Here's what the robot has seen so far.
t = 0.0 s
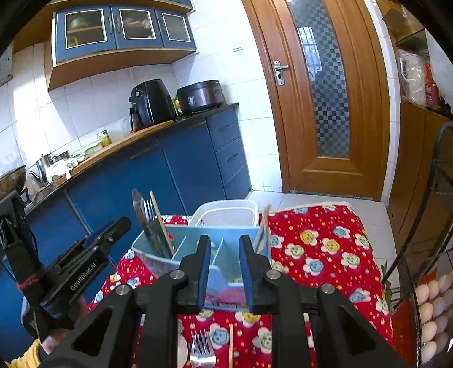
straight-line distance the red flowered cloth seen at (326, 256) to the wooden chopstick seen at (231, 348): 9 inches
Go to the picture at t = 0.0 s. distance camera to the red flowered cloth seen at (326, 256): 11 inches
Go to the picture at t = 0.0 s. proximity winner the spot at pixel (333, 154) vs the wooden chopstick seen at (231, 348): The wooden chopstick seen at (231, 348)
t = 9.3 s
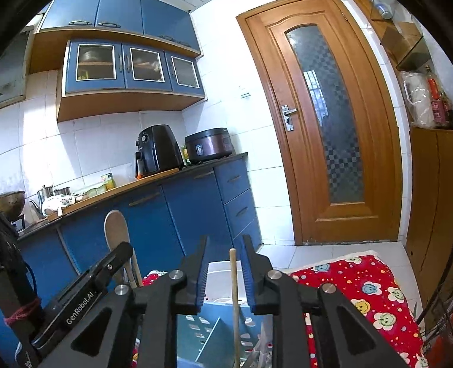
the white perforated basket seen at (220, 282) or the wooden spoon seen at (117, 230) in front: The wooden spoon
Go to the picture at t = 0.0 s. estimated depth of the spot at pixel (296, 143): 50 inches
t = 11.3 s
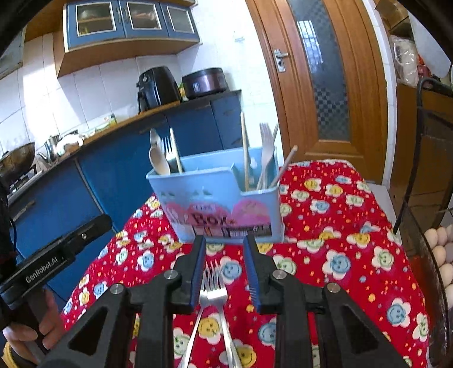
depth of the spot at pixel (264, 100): 51 inches
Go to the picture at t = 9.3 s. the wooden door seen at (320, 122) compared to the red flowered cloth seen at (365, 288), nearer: The red flowered cloth
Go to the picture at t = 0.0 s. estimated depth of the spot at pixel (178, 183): 35 inches
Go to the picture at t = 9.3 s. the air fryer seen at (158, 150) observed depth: 37 inches
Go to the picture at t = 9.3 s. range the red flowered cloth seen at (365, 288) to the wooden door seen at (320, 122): 42 inches
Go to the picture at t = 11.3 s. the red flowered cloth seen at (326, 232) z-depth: 10 inches
